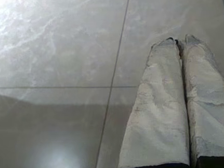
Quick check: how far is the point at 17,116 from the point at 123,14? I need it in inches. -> 23.0 inches
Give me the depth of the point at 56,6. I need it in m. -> 1.466 meters
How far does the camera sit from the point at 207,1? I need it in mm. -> 1356 millimeters
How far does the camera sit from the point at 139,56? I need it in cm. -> 118.1 centimeters
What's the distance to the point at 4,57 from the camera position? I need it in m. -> 1.274 meters
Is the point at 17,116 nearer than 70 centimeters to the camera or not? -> No
